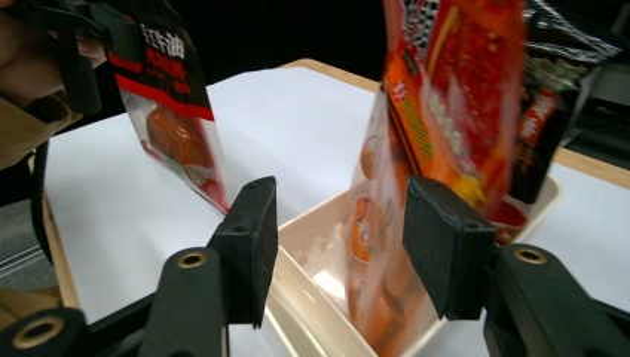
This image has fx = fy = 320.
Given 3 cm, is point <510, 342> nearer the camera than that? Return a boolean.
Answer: False
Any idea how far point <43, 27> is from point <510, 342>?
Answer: Somewhere around 28.6 cm.
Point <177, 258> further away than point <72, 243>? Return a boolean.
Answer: False
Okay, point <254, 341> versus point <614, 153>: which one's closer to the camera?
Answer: That's point <254, 341>.
